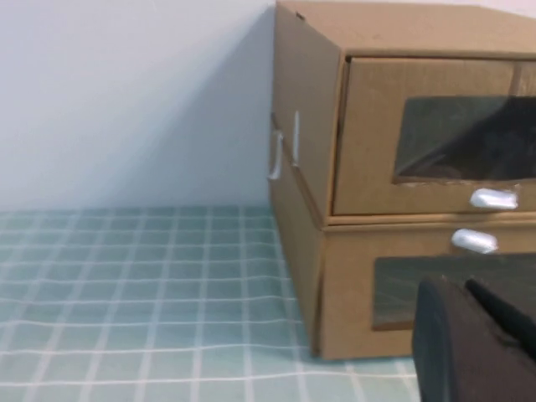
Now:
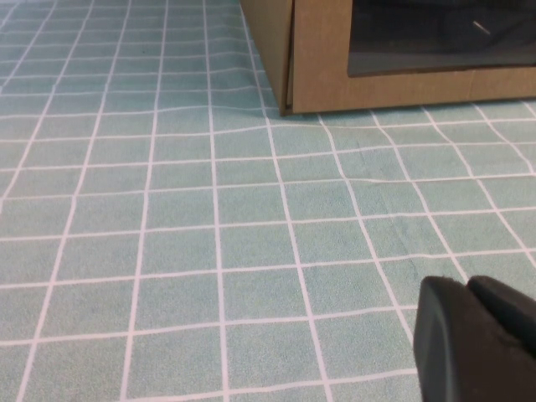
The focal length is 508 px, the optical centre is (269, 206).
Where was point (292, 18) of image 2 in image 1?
[323, 286]
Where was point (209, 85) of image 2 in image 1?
[246, 315]
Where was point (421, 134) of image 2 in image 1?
hidden
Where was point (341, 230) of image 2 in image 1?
out of view
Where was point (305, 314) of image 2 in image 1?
out of view
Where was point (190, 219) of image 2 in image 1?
out of view
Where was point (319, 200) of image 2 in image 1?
out of view
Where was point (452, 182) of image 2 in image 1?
out of view
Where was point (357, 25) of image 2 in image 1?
[379, 291]
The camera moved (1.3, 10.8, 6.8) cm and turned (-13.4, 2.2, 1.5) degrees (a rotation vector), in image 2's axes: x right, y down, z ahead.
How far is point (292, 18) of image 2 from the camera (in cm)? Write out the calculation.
Match in image 1: (323, 286)
Lens distortion: small
Without the rotation = (323, 286) rotated by (13.4, -2.2, -1.5) degrees = (303, 165)
Disparity in y = 165 − 18 = 147 px
Pixels from centre = 165 − 206 = -41 px
Depth = (focal length × move down − pixels from centre × move ahead) ÷ disparity = (508 × 10.8 − (-41) × 6.8) ÷ 147 = (5486.4 − (-278.8)) ÷ 147 = 5765.2 ÷ 147 = 39.2 cm
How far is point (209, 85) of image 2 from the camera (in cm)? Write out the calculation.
Match in image 1: (246, 315)
Lens distortion: small
Without the rotation = (246, 315) rotated by (13.4, -2.2, -1.5) degrees = (228, 195)
Disparity in y = 195 − 85 = 110 px
Pixels from centre = 195 − 206 = -11 px
Depth = (focal length × move down − pixels from centre × move ahead) ÷ disparity = (508 × 10.8 − (-11) × 6.8) ÷ 110 = (5486.4 − (-74.8)) ÷ 110 = 5561.2 ÷ 110 = 50.6 cm
